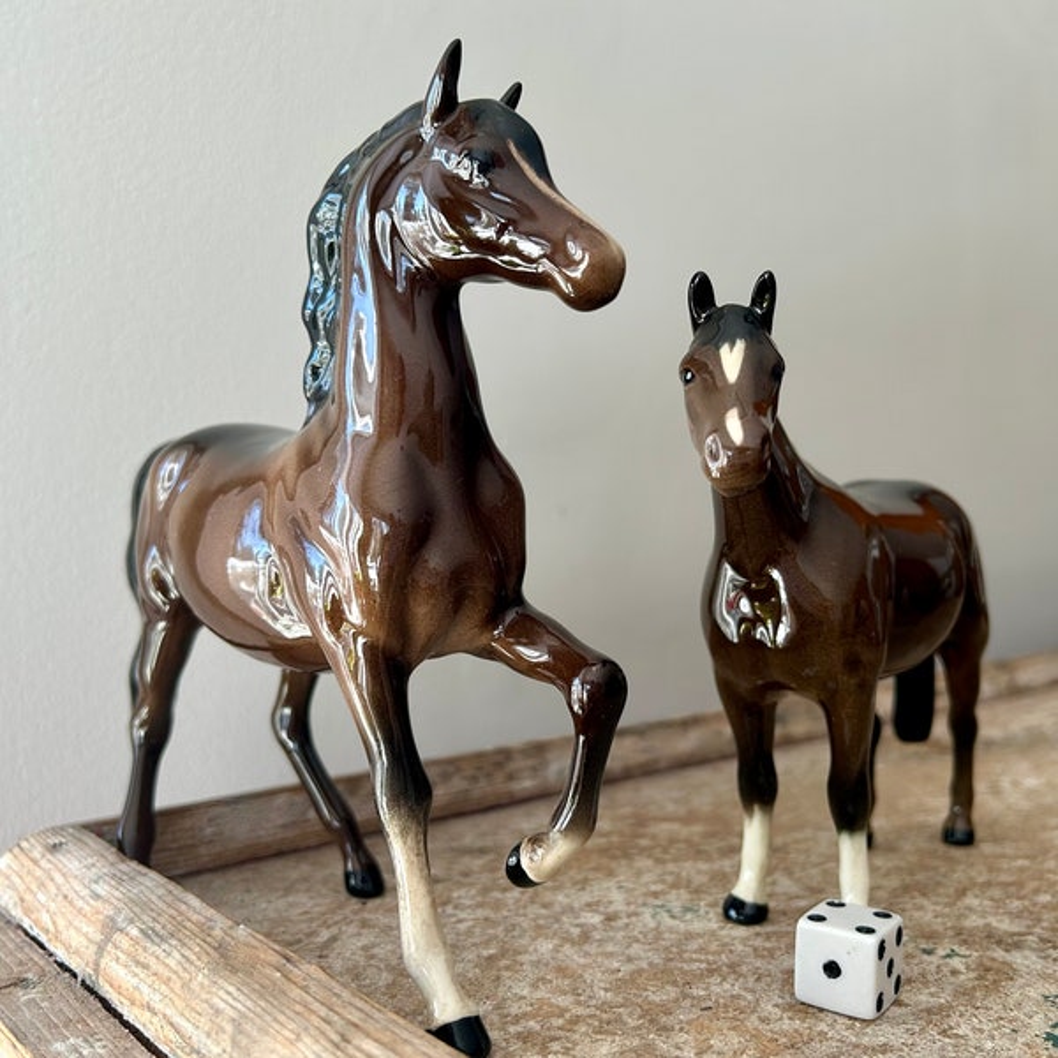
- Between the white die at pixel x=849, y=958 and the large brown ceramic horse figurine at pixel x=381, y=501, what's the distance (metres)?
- 0.115 metres
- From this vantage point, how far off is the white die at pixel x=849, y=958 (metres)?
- 0.324 metres
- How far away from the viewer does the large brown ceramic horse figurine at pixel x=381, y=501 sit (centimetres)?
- 31.7 centimetres
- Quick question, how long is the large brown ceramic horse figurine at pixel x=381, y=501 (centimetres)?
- 17.2 centimetres
